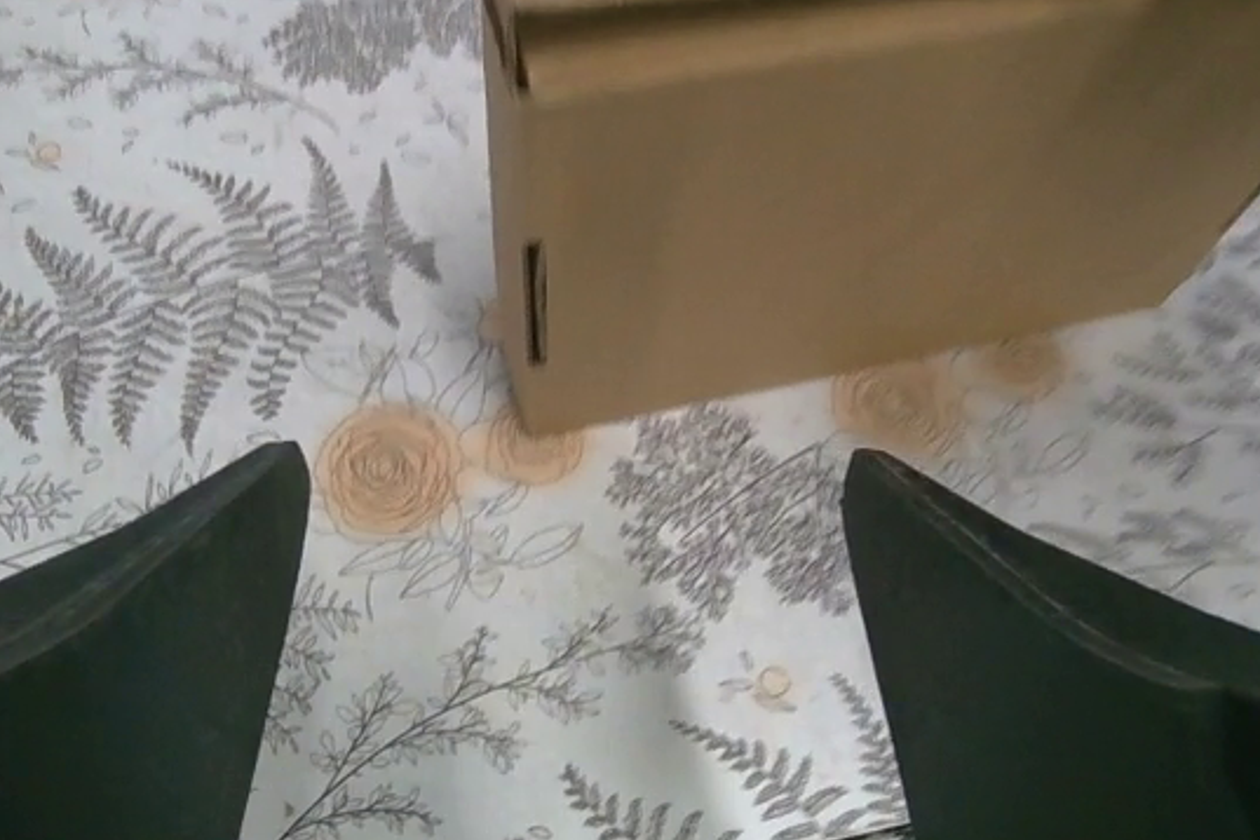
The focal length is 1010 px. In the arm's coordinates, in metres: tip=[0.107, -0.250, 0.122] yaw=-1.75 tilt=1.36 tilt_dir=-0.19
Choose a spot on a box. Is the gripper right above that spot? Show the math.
Box: at (885, 134)
Where the gripper would land: (565, 652)
Gap right in the picture ≈ 0.063 m
Gap up in the picture ≈ 0.087 m
Picture right, in the arm's axes = (cos(yaw), sin(yaw)) = (cos(-1.75), sin(-1.75)) = (-0.178, -0.984)
Picture up, in the arm's axes = (-sin(yaw), cos(yaw)) = (0.984, -0.178)
Move = gap right × picture right + gap up × picture up = 0.063 × (-0.178, -0.984) + 0.087 × (0.984, -0.178) = (0.074, -0.077) m
Target = tip + move = (0.107, -0.250) + (0.074, -0.077) = (0.181, -0.327) m
Distance to move = √(0.074² + (-0.077)²) = 0.107 m
Lined up (within 0.02 m)? 0.107 ≥ 0.02, so no
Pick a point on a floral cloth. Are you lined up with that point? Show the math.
Floral cloth: at (41, 146)
Where the gripper would land: (565, 652)
Gap right in the picture ≈ -0.173 m
Gap up in the picture ≈ 0.157 m
Picture right, in the arm's axes = (cos(yaw), sin(yaw)) = (cos(-1.75), sin(-1.75)) = (-0.178, -0.984)
Picture up, in the arm's axes = (-sin(yaw), cos(yaw)) = (0.984, -0.178)
Move = gap right × picture right + gap up × picture up = -0.173 × (-0.178, -0.984) + 0.157 × (0.984, -0.178) = (0.185, 0.142) m
Target = tip + move = (0.107, -0.250) + (0.185, 0.142) = (0.292, -0.108) m
Distance to move = √(0.185² + 0.142²) = 0.233 m
Lined up (within 0.02 m)? 0.233 ≥ 0.02, so no
